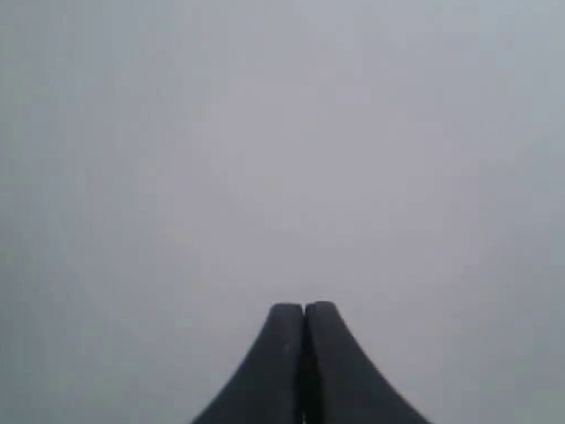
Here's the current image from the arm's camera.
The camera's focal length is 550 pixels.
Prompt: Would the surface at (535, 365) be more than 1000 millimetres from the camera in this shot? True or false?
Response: False

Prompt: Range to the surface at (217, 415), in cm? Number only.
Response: 8.1

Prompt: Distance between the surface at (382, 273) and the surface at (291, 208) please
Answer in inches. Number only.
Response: 4.7

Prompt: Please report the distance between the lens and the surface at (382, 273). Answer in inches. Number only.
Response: 23.0

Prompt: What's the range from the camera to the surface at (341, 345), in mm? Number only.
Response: 102

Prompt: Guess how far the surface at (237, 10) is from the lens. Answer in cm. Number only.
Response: 53.9

